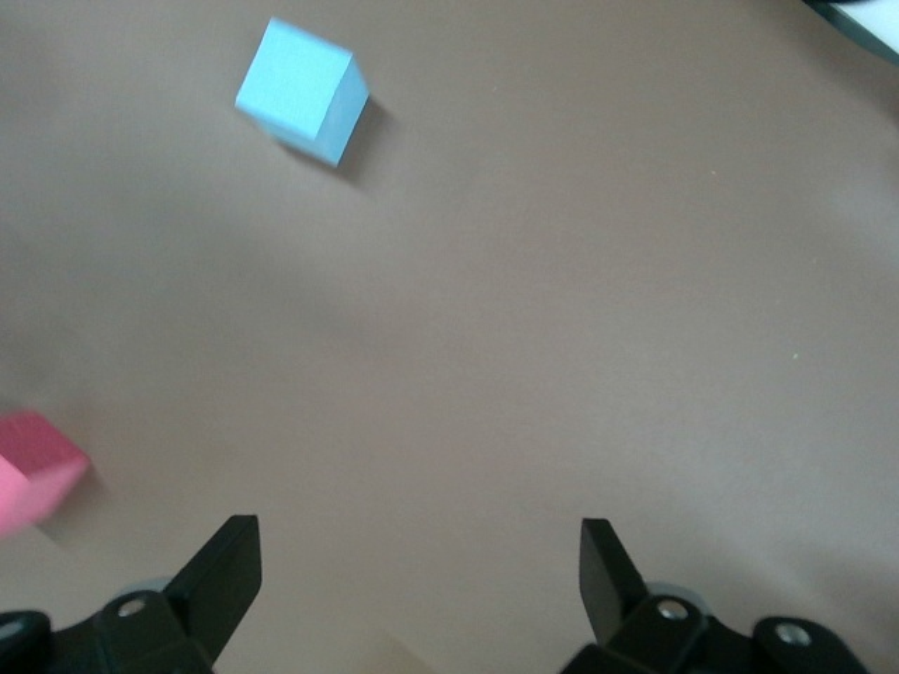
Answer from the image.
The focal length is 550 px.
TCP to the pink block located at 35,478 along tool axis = 21cm
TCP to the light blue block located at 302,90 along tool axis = 21cm
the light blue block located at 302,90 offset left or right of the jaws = 9cm to the left
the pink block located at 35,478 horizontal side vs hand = left
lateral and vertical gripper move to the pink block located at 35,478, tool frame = 28cm to the left and 5cm down
